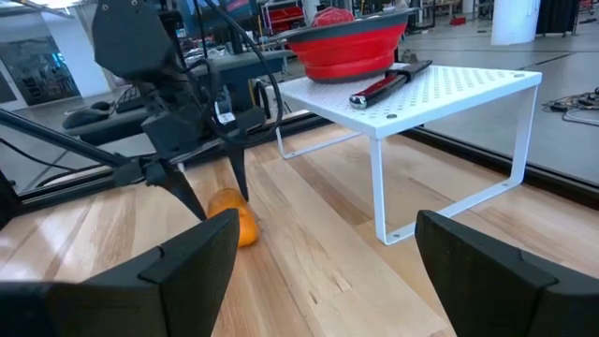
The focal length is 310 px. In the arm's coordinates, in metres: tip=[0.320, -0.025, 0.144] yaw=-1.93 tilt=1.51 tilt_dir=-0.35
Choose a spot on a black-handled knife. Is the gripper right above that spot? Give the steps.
Black-handled knife: at (398, 76)
Spot straight below the gripper: below the picture
Gap right in the picture ≈ 0.107 m
Gap up in the picture ≈ 0.286 m
Picture right, in the arm's axes = (cos(yaw), sin(yaw)) = (cos(-1.93), sin(-1.93)) = (-0.352, -0.936)
Picture up, in the arm's axes = (-sin(yaw), cos(yaw)) = (0.936, -0.352)
Move = gap right × picture right + gap up × picture up = 0.107 × (-0.352, -0.936) + 0.286 × (0.936, -0.352) = (0.230, -0.201) m
Target = tip + move = (0.320, -0.025) + (0.230, -0.201) = (0.550, -0.226) m
Length of the move = √(0.230² + (-0.201)²) = 0.305 m
Lined up (within 0.02 m)? 0.305 ≥ 0.02, so no
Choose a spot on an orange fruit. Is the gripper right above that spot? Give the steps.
Orange fruit: at (227, 199)
Spot straight below the gripper: below the picture
Gap right in the picture ≈ -0.122 m
Gap up in the picture ≈ 0.234 m
Picture right, in the arm's axes = (cos(yaw), sin(yaw)) = (cos(-1.93), sin(-1.93)) = (-0.352, -0.936)
Picture up, in the arm's axes = (-sin(yaw), cos(yaw)) = (0.936, -0.352)
Move = gap right × picture right + gap up × picture up = -0.122 × (-0.352, -0.936) + 0.234 × (0.936, -0.352) = (0.262, 0.032) m
Target = tip + move = (0.320, -0.025) + (0.262, 0.032) = (0.582, 0.007) m
Length of the move = √(0.262² + 0.032²) = 0.264 m
Lined up (within 0.02 m)? 0.264 ≥ 0.02, so no
